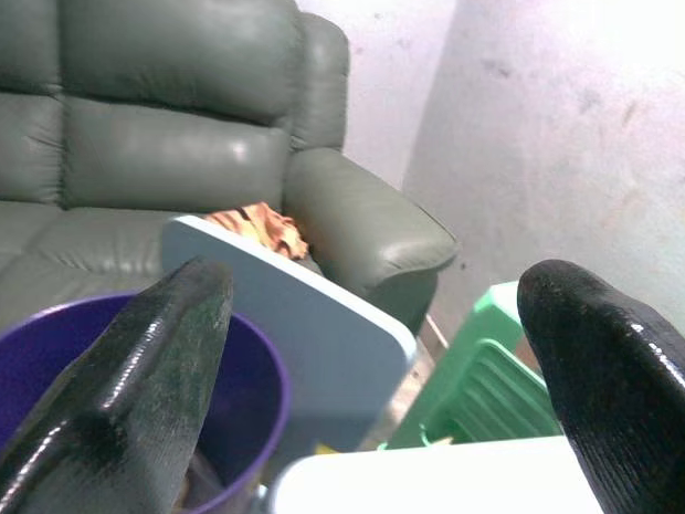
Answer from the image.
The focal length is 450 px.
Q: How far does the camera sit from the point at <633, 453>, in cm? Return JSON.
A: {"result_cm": 6.6}
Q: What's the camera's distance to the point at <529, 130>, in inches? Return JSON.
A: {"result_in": 42.8}
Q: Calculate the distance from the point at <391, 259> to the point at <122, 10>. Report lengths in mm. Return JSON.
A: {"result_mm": 784}
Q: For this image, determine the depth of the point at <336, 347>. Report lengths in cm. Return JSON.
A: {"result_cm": 51.4}
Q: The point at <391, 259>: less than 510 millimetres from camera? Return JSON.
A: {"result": false}
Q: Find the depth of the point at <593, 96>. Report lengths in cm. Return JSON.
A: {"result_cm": 93.3}
